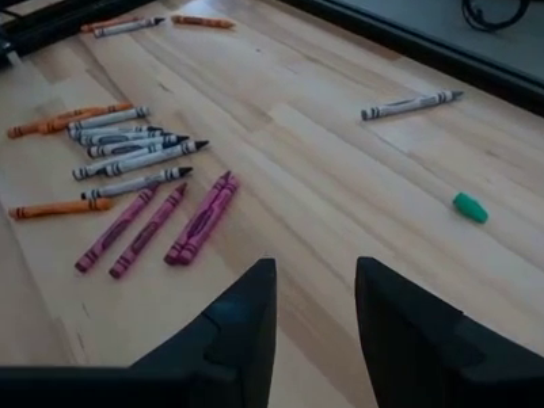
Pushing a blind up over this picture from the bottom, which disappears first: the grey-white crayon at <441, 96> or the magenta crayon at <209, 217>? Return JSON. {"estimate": "the magenta crayon"}
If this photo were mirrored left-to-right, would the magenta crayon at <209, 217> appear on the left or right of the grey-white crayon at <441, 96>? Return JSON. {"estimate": "right"}
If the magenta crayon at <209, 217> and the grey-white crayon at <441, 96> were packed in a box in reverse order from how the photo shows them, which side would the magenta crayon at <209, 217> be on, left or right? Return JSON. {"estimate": "right"}
